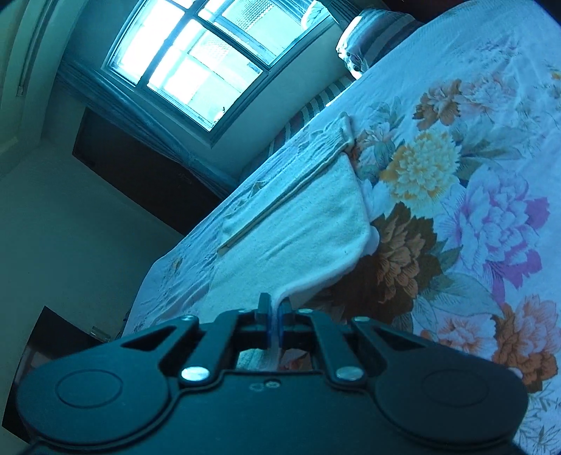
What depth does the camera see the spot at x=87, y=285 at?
212.3 centimeters
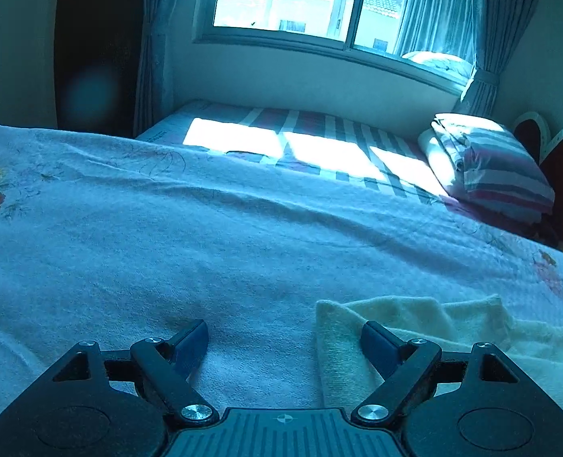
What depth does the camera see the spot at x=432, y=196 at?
103.2 centimeters
